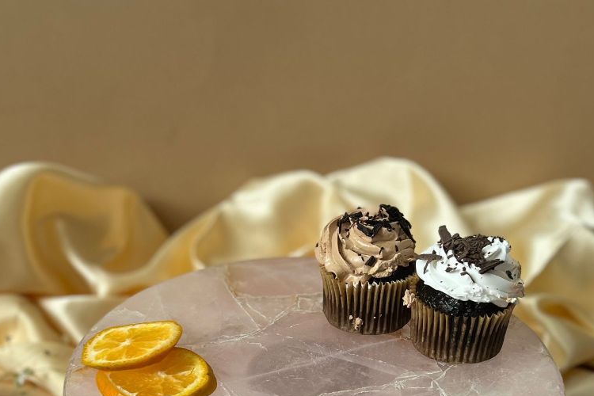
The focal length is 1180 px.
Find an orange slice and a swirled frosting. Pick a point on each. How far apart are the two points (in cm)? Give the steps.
Orange slice: at (159, 384), depth ≈ 71.4 cm
Swirled frosting: at (472, 268), depth ≈ 72.4 cm
Offset in the image plane ≈ 20.3 cm
Depth offset = 72.4 - 71.4 = 1.0 cm
Total distance = √(offset in the image plane² + depth offset²) = √(20.3² + 1.0²) = 20.3 cm
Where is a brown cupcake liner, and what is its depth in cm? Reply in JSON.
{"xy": [458, 334], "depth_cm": 73.5}
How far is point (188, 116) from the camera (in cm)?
97.9
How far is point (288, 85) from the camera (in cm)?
96.7
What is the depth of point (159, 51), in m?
0.947
